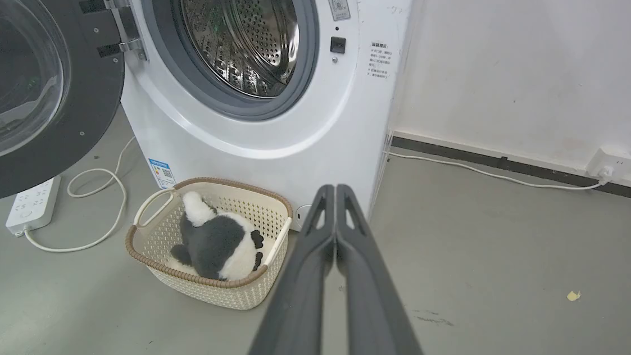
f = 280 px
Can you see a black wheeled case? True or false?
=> False.
Does the photo show a white power strip? True or false?
=> True.
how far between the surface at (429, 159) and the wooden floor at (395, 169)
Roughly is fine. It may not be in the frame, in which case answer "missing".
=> missing
